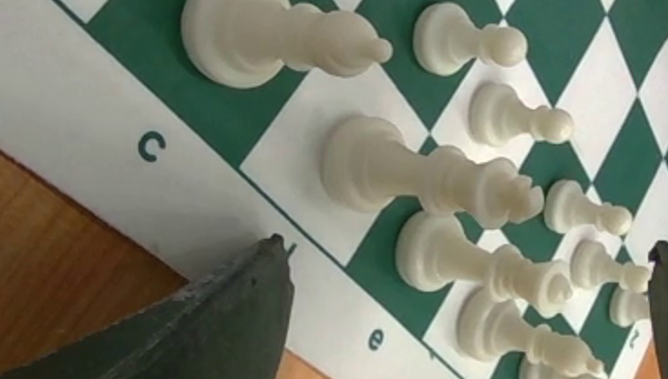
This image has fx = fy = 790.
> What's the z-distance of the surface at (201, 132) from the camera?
14 cm
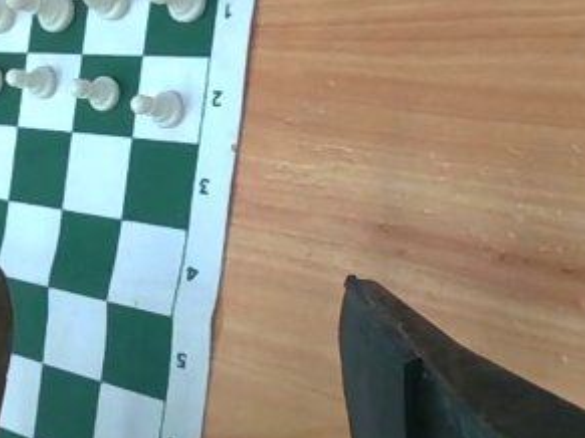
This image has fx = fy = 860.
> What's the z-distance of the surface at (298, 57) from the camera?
34 cm
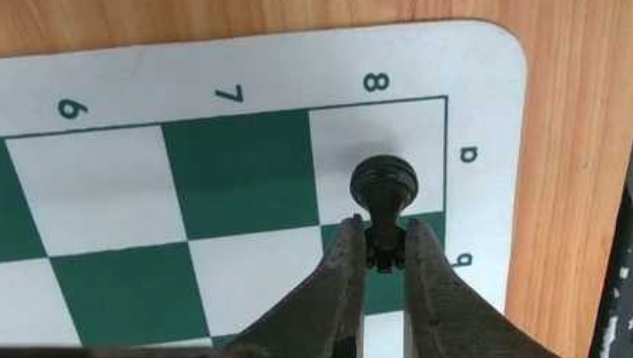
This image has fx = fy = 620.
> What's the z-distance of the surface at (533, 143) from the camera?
17 cm
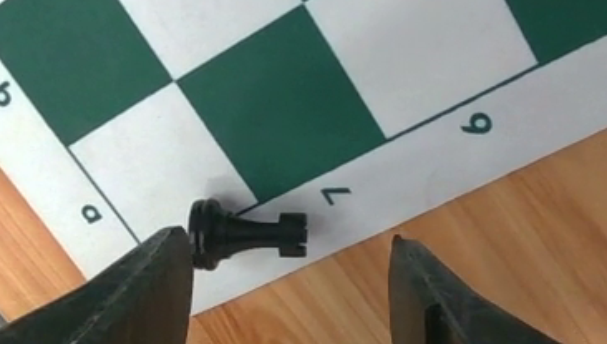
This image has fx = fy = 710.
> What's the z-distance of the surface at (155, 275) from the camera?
12 cm
